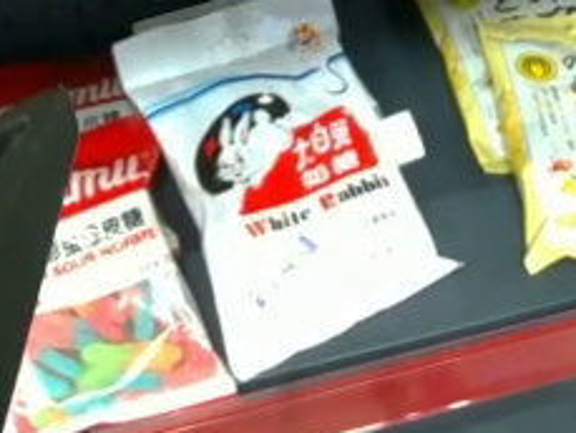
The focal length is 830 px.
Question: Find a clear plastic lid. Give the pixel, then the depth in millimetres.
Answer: No clear plastic lid in view, so I can't say.

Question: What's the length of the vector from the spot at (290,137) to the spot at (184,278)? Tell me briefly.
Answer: roughly 102 mm

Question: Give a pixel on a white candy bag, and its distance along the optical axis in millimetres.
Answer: (288,174), 475 mm

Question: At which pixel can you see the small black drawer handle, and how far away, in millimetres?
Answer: This image doesn't seem to have a small black drawer handle in it.

